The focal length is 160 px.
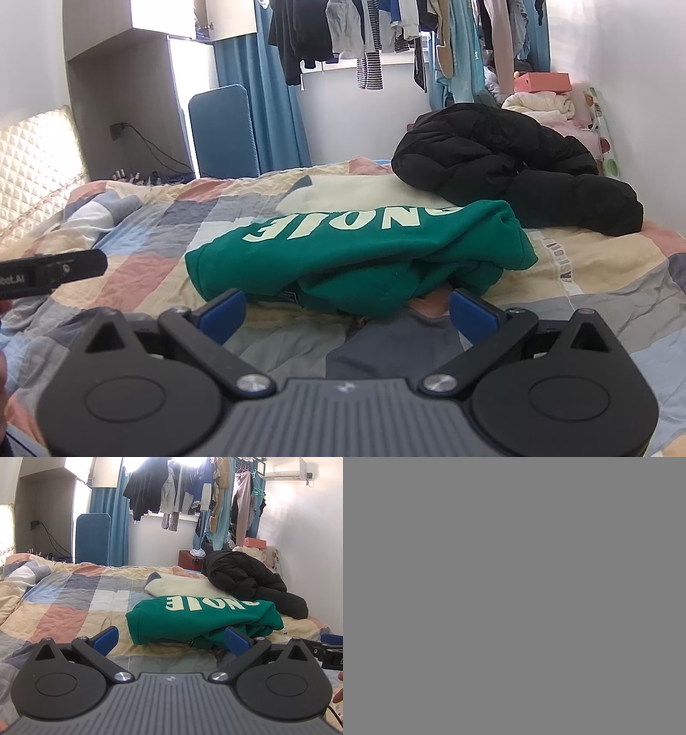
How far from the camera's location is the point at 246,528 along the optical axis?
1696mm

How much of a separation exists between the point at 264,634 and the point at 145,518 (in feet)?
7.96

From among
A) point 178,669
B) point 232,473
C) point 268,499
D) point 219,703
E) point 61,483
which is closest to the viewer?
point 219,703

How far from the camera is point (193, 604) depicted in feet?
1.61

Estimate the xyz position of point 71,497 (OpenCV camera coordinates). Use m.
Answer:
(-0.993, -0.963, 1.187)

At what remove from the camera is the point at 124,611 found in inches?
25.04

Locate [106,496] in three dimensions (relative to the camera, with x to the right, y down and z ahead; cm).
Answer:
(-96.5, -147.0, 195.9)

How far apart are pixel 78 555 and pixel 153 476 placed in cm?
109.4

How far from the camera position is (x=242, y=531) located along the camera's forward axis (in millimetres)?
1730

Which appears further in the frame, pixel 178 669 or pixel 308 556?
pixel 308 556

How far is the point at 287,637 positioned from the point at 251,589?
0.31 metres

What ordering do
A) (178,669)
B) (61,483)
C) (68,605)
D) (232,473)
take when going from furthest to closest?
(232,473), (61,483), (68,605), (178,669)

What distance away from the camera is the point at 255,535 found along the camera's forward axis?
8.039 feet

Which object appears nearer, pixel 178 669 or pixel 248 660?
pixel 248 660

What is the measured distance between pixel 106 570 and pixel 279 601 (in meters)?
1.05

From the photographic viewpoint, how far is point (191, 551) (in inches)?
97.46

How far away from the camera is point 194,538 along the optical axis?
2769 mm

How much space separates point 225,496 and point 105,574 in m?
1.59

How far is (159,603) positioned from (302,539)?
2265mm

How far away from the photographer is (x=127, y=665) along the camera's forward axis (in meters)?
0.40

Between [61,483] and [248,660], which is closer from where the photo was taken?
[248,660]

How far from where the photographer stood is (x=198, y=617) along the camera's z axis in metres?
0.41

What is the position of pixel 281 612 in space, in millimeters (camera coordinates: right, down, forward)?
(598, 94, 745)
